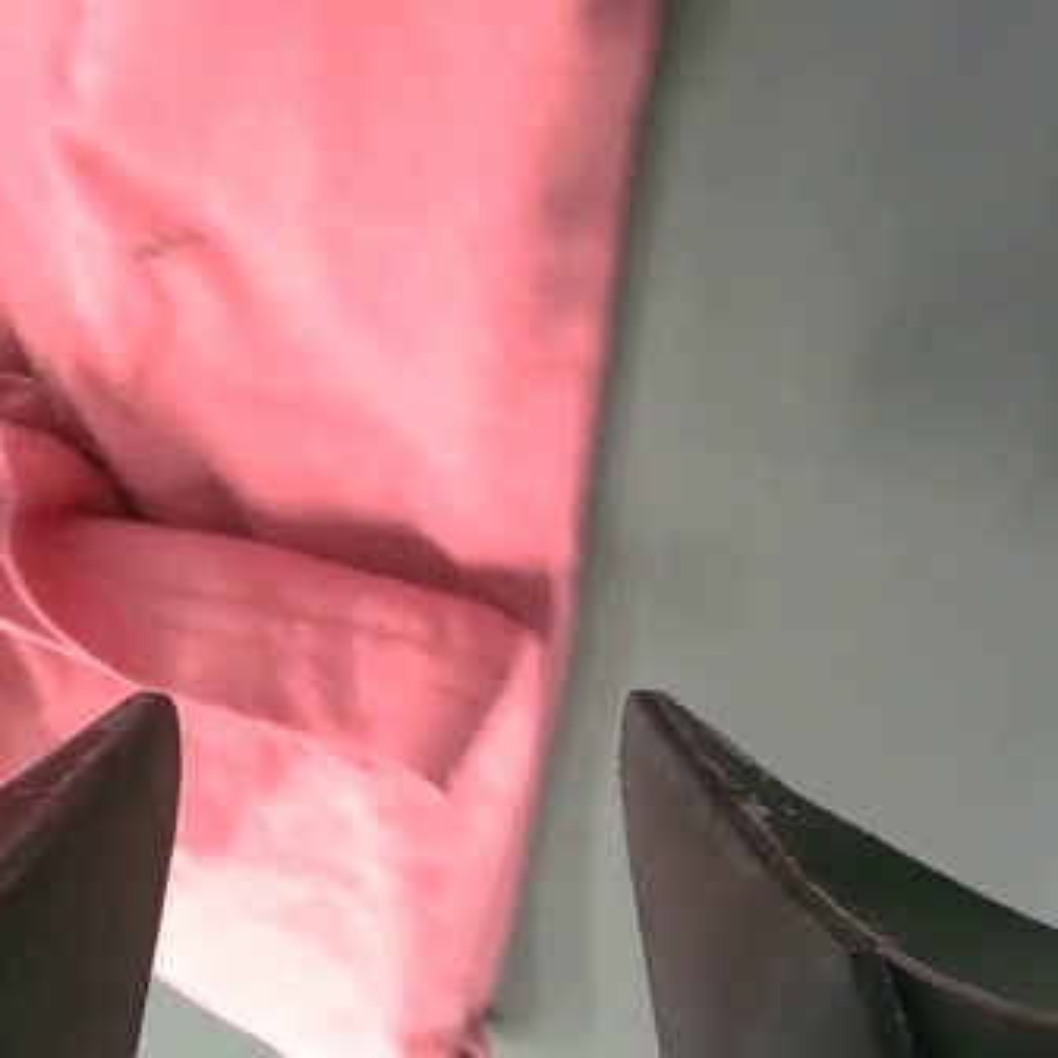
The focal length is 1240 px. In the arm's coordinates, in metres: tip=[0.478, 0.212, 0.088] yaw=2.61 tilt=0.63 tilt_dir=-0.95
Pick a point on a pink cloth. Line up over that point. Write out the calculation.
Pink cloth: at (152, 136)
Spot straight below the gripper: (637, 462)
Error right in the picture ≈ -0.084 m
Error up in the picture ≈ 0.039 m
Picture right, in the arm's axes = (cos(yaw), sin(yaw)) = (cos(2.61), sin(2.61)) = (-0.862, 0.507)
Picture up, in the arm's axes = (-sin(yaw), cos(yaw)) = (-0.507, -0.862)
Move = error right × picture right + error up × picture up = -0.084 × (-0.862, 0.507) + 0.039 × (-0.507, -0.862) = (0.053, -0.076) m
Goal = tip + move = (0.478, 0.212) + (0.053, -0.076) = (0.531, 0.136) m
Distance to move = √(0.053² + (-0.076)²) = 0.093 m
Lined up before moving (within 0.02 m)? 0.093 ≥ 0.02, so no
